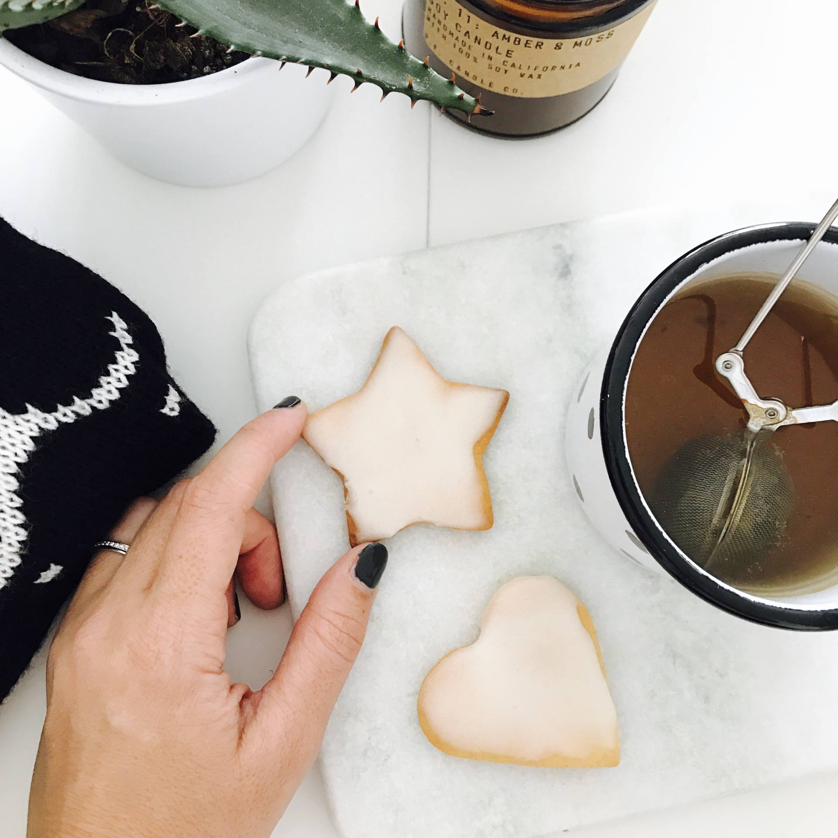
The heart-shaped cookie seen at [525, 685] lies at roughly 38.1 centimeters from the camera.
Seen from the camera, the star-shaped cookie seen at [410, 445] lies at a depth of 38.9 centimeters.
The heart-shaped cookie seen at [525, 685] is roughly 6.3 centimeters across.
